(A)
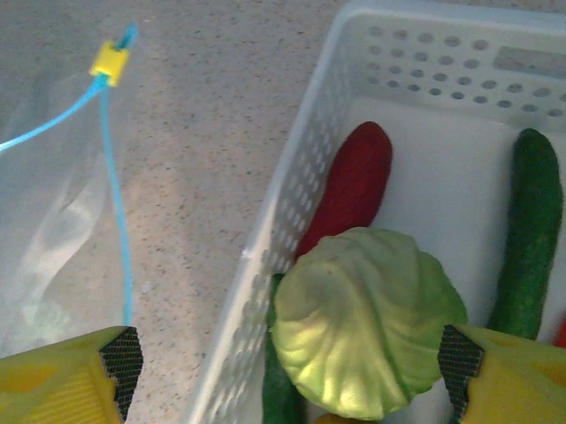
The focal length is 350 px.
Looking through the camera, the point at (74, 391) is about 67 mm away.
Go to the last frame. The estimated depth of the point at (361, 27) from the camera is 208 mm.
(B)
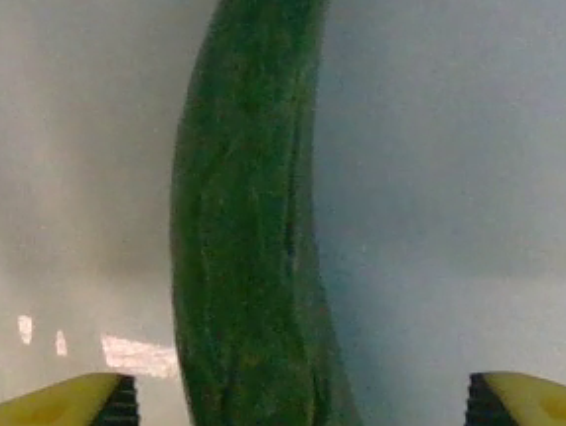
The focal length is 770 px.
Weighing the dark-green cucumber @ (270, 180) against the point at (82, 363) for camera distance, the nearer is the dark-green cucumber @ (270, 180).
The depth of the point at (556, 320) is 116 mm.
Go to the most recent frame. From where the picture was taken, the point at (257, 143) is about 89 mm away.
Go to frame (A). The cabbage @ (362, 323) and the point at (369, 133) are 135 mm apart.
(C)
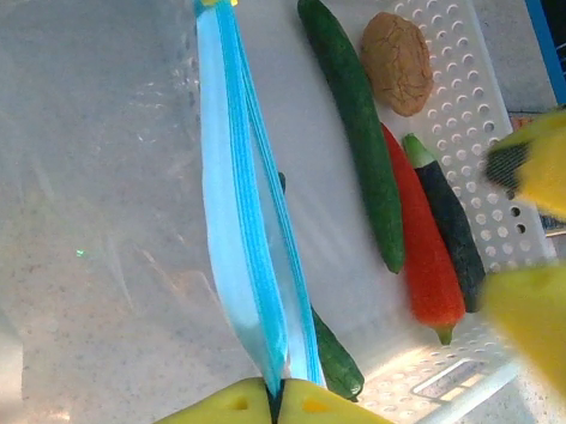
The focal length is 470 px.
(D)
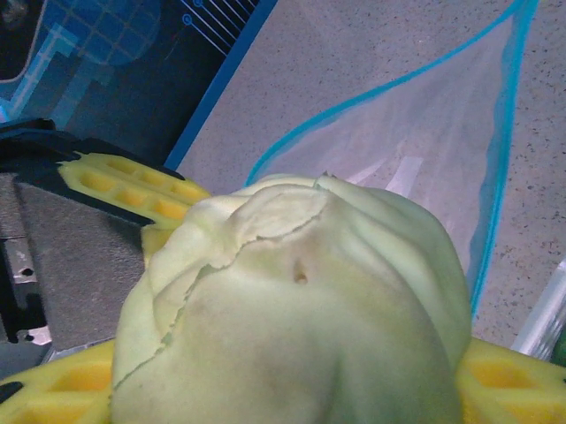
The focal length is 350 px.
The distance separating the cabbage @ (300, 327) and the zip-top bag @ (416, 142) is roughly 324 mm.
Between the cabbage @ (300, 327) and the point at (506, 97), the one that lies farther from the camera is the point at (506, 97).
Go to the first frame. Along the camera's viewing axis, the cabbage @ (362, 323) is 147 mm out.
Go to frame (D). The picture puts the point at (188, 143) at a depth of 634 mm.
